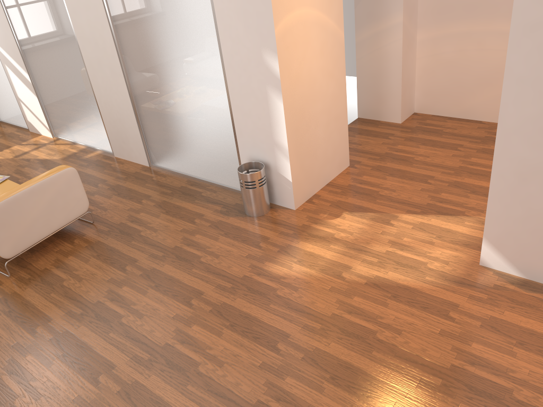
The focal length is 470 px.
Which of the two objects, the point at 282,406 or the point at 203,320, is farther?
the point at 203,320

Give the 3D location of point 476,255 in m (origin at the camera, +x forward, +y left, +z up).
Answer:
(3.50, -1.53, -0.39)

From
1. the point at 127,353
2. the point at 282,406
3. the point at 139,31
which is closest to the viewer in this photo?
the point at 282,406

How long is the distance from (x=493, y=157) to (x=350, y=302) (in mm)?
1329

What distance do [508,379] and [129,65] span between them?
439cm

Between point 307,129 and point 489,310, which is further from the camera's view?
point 307,129

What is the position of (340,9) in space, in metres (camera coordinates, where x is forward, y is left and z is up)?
(4.18, -0.62, 1.73)

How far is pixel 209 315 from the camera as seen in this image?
3308 millimetres

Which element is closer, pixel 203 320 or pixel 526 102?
pixel 526 102

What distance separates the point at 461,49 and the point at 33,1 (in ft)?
16.4

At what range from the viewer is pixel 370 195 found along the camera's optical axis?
14.5 feet

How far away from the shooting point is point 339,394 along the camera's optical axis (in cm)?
263

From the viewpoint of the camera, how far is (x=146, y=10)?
4.38m

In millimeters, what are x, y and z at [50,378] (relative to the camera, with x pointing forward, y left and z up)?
(2987, 1406, -1113)

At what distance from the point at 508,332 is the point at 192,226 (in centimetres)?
269

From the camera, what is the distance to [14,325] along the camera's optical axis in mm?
3464

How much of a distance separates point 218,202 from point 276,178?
708mm

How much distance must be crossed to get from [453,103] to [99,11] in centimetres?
412

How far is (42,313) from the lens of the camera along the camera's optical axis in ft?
11.6

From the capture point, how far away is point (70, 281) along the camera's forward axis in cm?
384

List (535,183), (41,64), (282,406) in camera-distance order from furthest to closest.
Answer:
(41,64) → (535,183) → (282,406)

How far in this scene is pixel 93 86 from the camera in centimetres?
554

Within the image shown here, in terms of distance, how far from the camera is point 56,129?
6744 millimetres
